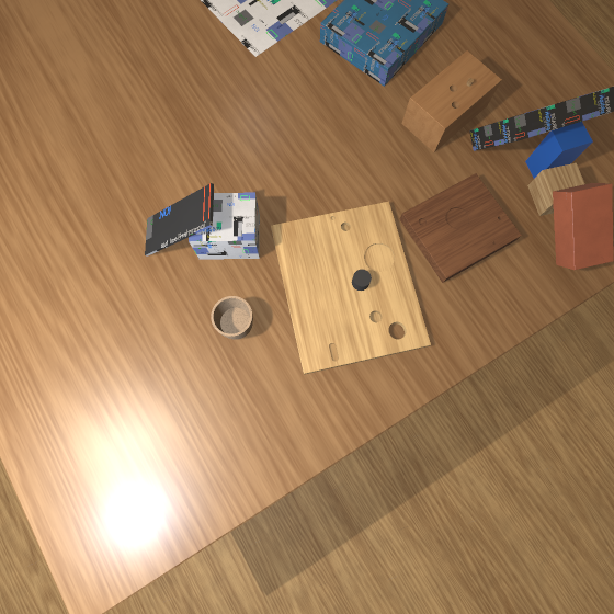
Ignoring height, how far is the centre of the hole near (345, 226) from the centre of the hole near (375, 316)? 13.6cm
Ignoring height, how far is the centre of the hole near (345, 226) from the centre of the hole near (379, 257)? 6.5cm
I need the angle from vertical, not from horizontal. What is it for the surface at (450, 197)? 90°
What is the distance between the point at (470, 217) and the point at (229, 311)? 36.1cm
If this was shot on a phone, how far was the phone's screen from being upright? 76°
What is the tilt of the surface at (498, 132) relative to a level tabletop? 90°
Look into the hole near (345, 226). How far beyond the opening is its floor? 0.9cm
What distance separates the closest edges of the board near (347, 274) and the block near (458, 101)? 11.2cm
